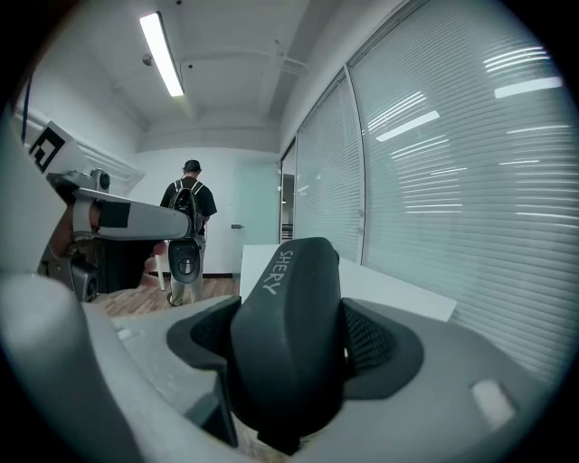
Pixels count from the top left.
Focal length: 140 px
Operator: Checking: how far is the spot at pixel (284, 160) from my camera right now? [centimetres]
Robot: 249.4cm
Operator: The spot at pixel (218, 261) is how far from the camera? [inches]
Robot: 92.4in
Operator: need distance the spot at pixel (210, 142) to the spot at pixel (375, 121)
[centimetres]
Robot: 283.8cm
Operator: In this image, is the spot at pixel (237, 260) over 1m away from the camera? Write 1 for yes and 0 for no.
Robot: 1
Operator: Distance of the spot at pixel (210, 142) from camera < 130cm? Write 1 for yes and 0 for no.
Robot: 0
